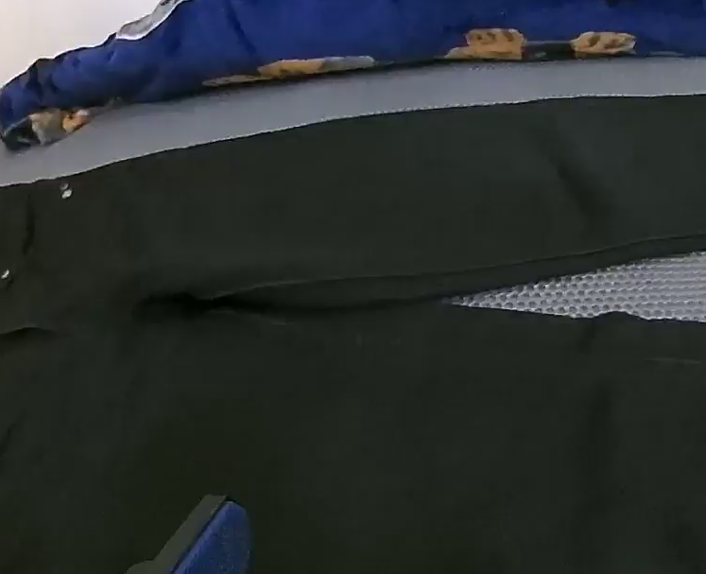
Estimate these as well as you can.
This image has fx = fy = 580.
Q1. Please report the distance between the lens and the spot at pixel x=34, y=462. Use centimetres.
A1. 27.7 centimetres

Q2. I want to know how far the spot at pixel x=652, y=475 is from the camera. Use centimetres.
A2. 20.6 centimetres

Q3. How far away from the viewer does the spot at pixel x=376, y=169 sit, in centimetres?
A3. 39.8 centimetres

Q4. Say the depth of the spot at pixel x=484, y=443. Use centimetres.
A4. 23.6 centimetres

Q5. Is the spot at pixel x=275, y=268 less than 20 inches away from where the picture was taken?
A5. yes

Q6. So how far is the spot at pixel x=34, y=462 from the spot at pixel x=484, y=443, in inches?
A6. 9.4 inches

